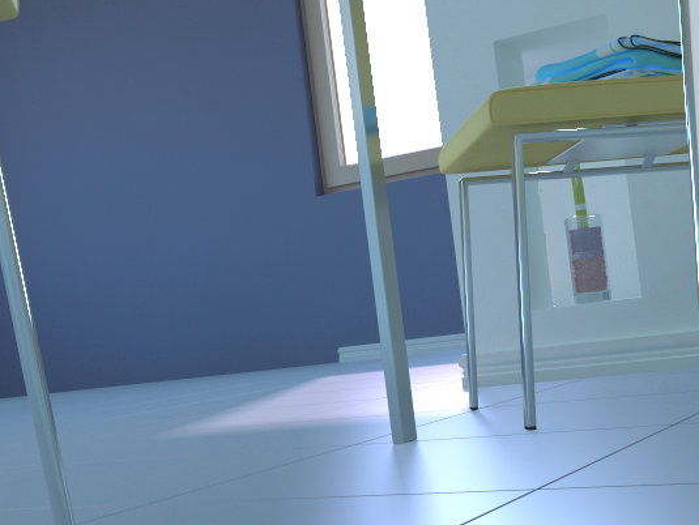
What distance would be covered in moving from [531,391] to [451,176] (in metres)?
0.94

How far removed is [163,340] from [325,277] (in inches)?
37.7

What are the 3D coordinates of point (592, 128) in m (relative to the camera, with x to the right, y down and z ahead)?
(0.27, -0.15, 1.29)

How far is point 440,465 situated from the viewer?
1.07 metres

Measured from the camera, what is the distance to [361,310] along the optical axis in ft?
15.9

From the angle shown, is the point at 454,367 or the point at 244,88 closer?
the point at 454,367

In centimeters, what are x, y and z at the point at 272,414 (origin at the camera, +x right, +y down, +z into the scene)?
(-14, 27, 209)

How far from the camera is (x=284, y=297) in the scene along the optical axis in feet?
16.6

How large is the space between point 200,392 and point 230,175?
72.6 inches

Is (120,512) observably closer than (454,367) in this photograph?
Yes

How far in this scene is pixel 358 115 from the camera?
1.33 m

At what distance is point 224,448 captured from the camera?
5.02 ft

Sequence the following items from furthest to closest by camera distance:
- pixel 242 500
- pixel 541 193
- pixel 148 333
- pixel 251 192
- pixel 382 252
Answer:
pixel 148 333
pixel 251 192
pixel 541 193
pixel 382 252
pixel 242 500

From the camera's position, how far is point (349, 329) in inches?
193

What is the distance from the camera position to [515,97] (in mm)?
1278

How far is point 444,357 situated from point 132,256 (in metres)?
2.11

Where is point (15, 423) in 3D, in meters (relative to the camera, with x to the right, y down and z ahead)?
(-0.86, 0.41, 3.00)

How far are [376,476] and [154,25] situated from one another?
15.3 feet

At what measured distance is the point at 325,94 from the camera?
4.98 metres

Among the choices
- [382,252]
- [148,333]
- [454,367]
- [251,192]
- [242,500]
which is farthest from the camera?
[148,333]

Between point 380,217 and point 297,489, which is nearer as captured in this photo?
point 297,489

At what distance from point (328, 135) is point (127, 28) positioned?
1221mm

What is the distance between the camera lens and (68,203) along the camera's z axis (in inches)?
226
